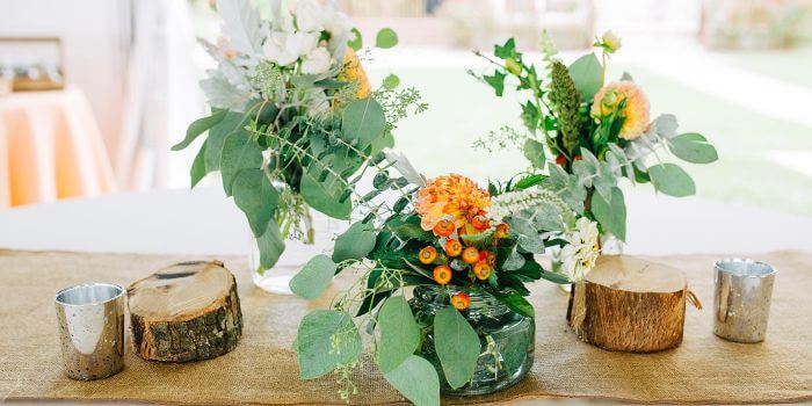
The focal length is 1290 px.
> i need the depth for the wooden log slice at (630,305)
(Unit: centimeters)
Roughly 108.0 cm.
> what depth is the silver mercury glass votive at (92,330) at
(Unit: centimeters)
Roughly 103.3 cm.
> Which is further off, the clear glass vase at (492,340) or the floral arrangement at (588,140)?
The floral arrangement.
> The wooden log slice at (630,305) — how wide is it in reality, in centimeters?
Roughly 10.8 cm.
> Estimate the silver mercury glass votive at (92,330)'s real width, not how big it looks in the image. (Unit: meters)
Roughly 0.052 m.
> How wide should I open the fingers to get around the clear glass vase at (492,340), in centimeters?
Roughly 10.7 cm.
